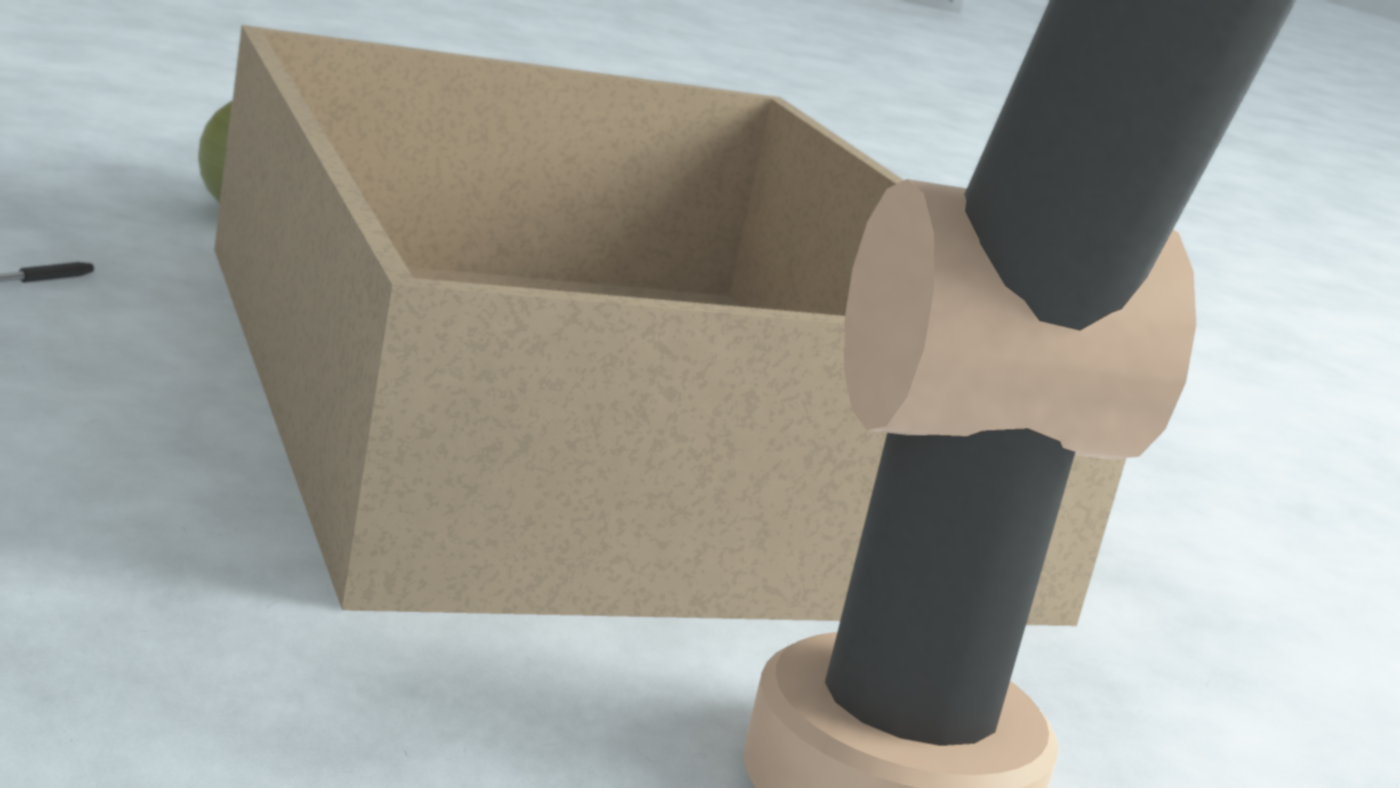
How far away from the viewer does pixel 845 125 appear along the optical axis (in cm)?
170.0

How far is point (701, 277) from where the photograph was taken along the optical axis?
3.640ft

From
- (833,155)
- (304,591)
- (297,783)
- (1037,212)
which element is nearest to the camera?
(1037,212)

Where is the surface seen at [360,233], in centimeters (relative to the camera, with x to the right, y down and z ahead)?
(-12.0, -5.7, 68.3)

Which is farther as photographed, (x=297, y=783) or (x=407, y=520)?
(x=407, y=520)

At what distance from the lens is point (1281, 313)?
136.6cm

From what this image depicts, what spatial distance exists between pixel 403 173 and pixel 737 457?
39.4cm

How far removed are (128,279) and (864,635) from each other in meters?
0.502

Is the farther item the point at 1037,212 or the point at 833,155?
the point at 833,155

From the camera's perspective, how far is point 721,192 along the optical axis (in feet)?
3.586

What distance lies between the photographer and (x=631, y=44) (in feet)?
6.135

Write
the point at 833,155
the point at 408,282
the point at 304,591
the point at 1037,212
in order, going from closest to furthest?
1. the point at 1037,212
2. the point at 408,282
3. the point at 304,591
4. the point at 833,155

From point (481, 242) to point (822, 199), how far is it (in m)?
0.190

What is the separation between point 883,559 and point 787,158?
504mm

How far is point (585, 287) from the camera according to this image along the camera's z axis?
1.078 meters

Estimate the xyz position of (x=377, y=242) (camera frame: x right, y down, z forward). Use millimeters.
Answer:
(-112, -53, 674)

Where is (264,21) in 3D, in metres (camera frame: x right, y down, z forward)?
(-0.363, -0.311, 1.615)

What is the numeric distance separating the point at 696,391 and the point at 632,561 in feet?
0.224

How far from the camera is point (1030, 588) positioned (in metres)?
0.588

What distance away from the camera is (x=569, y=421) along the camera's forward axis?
0.673 m

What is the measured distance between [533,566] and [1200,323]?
2.387 feet

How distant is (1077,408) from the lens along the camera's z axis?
21.73 inches

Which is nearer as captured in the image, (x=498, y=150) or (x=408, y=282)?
(x=408, y=282)
